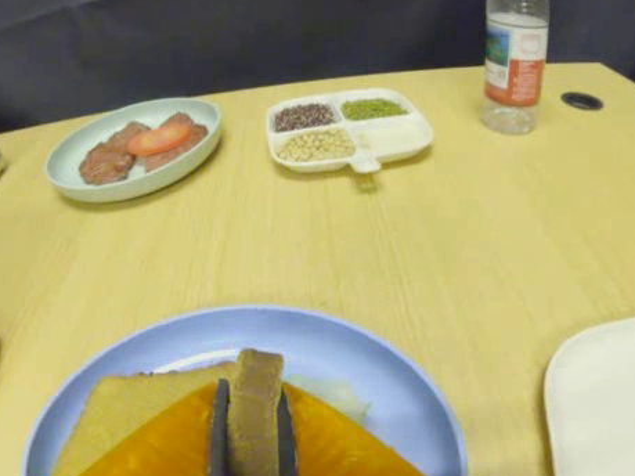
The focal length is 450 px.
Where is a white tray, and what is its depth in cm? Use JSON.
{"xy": [389, 139], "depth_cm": 40.8}
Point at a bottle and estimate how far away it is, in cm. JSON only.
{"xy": [518, 17], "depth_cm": 33.3}
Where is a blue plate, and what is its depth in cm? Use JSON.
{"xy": [328, 349], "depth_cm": 21.5}
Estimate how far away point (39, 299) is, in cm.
30.1
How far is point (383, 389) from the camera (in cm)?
18.8
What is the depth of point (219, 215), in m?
0.367
